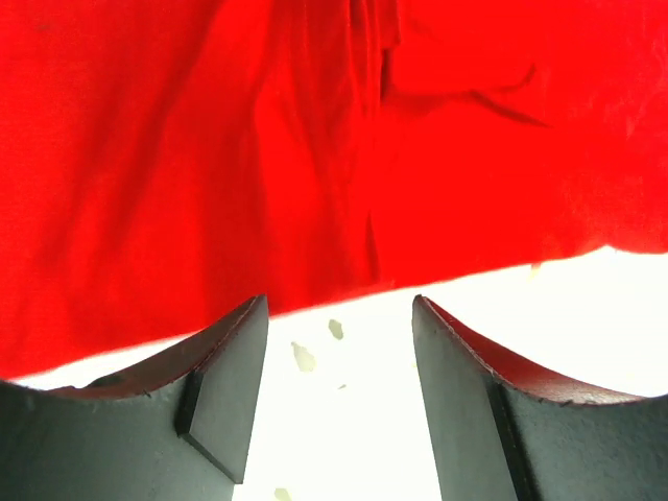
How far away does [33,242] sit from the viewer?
0.470ft

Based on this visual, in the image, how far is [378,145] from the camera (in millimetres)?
178

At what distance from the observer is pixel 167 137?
15.2cm

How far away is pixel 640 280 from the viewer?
0.26m

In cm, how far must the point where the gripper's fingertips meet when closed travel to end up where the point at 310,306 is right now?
3.6

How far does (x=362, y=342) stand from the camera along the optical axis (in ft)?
0.66

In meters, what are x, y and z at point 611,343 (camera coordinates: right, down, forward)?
(0.173, 0.056, 0.262)

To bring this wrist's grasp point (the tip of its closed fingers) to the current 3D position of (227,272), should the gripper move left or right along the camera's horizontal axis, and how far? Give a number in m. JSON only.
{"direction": "left", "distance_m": 0.046}

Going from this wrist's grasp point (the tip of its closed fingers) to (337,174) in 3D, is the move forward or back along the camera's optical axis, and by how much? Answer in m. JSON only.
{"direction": "forward", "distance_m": 0.024}

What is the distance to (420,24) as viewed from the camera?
0.17 metres

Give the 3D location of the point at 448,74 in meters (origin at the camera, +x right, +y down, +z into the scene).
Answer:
(0.045, -0.078, 0.175)

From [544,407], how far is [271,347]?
14.7 centimetres

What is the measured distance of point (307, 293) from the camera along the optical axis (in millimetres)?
181

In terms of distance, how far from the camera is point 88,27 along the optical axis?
5.44 inches

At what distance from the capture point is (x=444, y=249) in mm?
199

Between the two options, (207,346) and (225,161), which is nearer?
(207,346)

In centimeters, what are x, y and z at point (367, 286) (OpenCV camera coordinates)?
(1.2, 1.4, 18.9)

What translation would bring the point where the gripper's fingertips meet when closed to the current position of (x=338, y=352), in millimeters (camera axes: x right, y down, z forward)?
(0, 28, 49)

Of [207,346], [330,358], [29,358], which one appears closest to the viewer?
[207,346]

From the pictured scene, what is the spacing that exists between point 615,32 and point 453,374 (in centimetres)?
20.1

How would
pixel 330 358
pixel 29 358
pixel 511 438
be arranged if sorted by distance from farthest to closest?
1. pixel 330 358
2. pixel 29 358
3. pixel 511 438

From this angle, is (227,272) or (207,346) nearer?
(207,346)

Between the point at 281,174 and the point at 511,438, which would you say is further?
the point at 281,174

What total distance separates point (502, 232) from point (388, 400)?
10.4 cm

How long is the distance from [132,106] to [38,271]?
0.07 m

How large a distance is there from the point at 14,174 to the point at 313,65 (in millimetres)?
114

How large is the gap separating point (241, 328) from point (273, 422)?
0.337ft
